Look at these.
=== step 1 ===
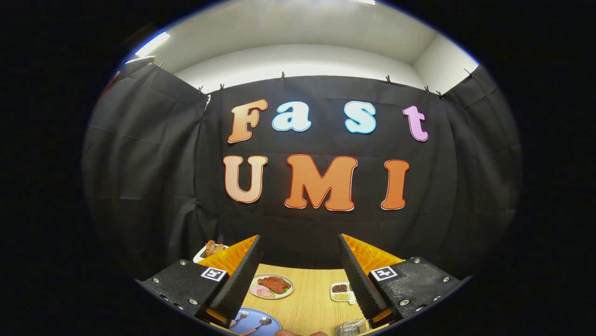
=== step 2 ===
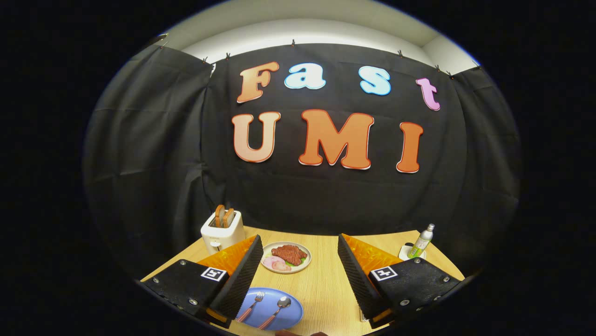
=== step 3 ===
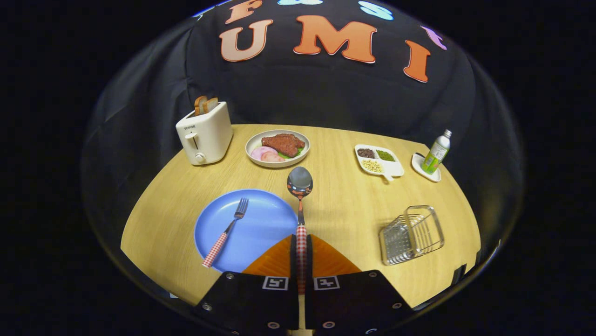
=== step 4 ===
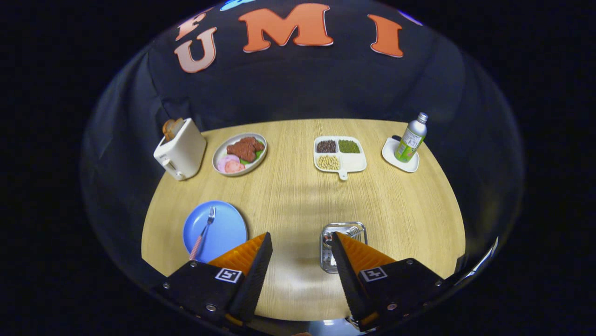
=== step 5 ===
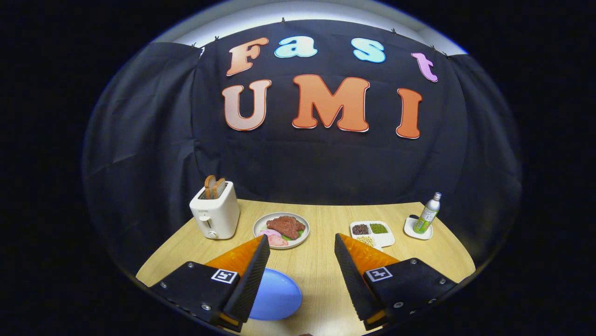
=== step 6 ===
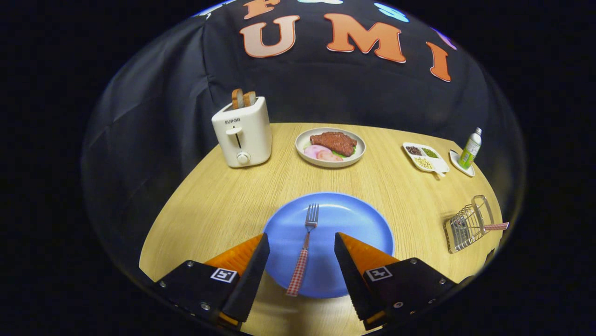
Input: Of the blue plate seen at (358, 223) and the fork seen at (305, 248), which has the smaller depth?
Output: The fork
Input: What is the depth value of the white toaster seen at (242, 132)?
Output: 0.305 metres
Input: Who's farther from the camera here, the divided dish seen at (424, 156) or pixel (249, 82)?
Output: Pixel (249, 82)
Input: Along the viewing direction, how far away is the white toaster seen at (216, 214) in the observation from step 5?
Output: 0.380 metres
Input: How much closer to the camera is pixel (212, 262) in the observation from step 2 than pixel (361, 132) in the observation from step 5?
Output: 0.544 metres
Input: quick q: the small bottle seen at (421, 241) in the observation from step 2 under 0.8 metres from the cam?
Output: Yes
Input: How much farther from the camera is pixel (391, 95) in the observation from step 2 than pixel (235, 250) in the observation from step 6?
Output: 0.487 metres
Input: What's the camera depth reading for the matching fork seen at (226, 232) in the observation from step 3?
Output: 0.228 metres
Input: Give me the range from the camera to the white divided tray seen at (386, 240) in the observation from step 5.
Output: 0.401 metres
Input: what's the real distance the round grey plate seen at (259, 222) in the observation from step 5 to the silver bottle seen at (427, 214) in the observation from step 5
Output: 0.608 metres
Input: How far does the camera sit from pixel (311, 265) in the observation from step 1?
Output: 0.708 metres
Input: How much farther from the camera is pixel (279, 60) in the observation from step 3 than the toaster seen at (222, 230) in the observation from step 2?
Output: 0.068 metres
